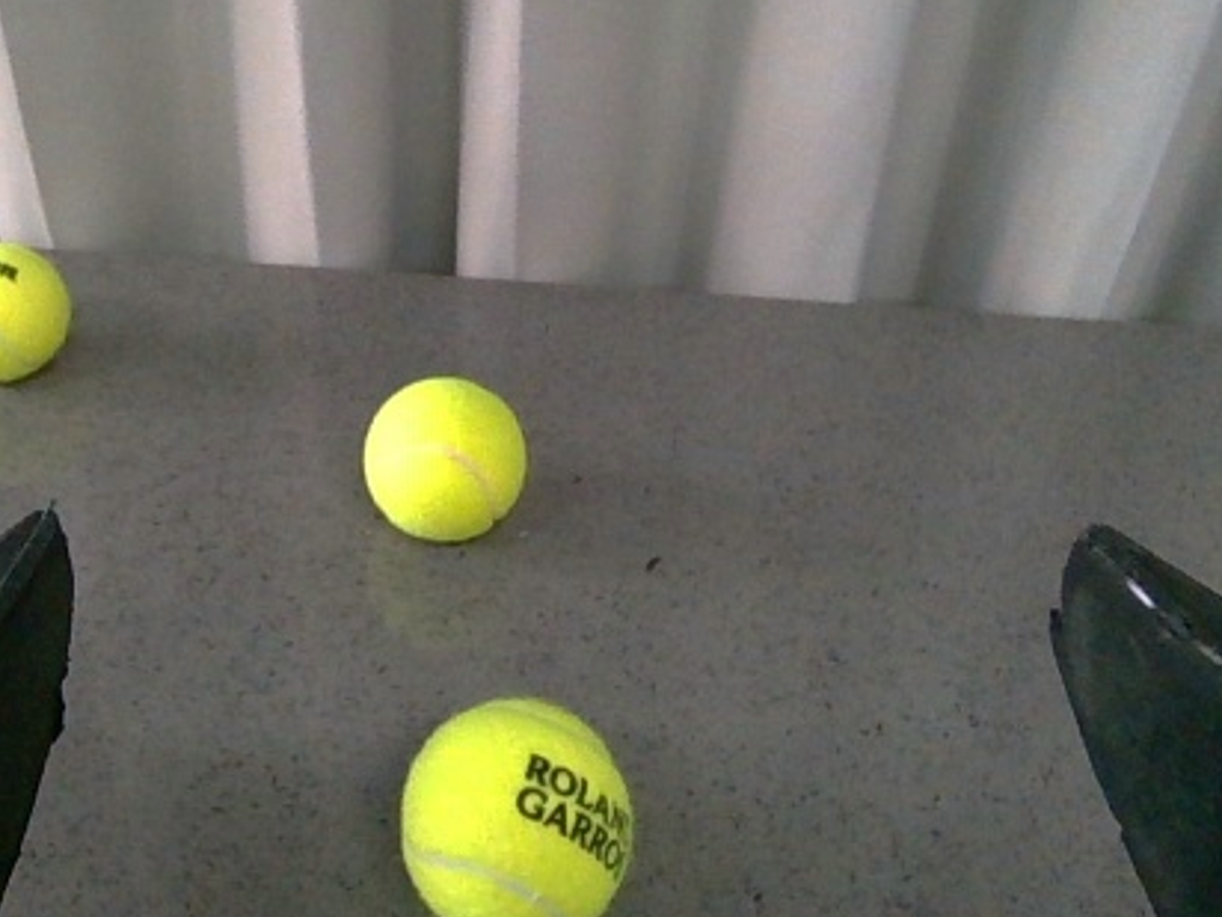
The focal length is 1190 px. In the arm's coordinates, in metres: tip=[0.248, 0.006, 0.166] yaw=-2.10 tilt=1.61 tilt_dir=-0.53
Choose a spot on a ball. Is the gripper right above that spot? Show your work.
Ball: at (517, 805)
Spot straight below the gripper: below the image
Gap right in the image ~ 0.006 m
Gap up in the image ~ 0.139 m
Image right, in the arm's axes = (cos(yaw), sin(yaw)) = (cos(-2.10), sin(-2.10)) = (-0.505, -0.863)
Image up, in the arm's axes = (-sin(yaw), cos(yaw)) = (0.863, -0.505)
Move = gap right * image right + gap up * image up = 0.006 * (-0.505, -0.863) + 0.139 * (0.863, -0.505) = (0.117, -0.075) m
Goal = tip + move = (0.248, 0.006) + (0.117, -0.075) = (0.365, -0.069) m
Distance to move = sqrt(0.117**2 + (-0.075)**2) = 0.139 m
Lined up (within 0.02 m)? 0.139 >= 0.02, so no
